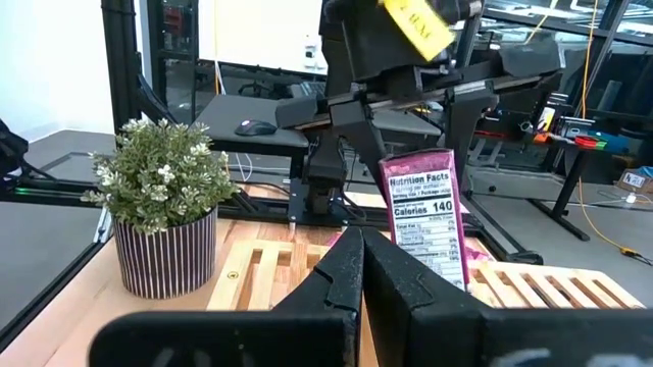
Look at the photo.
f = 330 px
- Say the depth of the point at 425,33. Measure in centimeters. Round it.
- Roughly 16 cm.
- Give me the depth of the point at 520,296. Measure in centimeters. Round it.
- Depth: 30 cm.
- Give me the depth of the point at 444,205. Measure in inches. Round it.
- Close to 8 in.
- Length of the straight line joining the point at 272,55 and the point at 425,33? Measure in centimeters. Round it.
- It comes to 373 cm.
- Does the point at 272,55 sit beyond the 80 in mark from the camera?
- yes
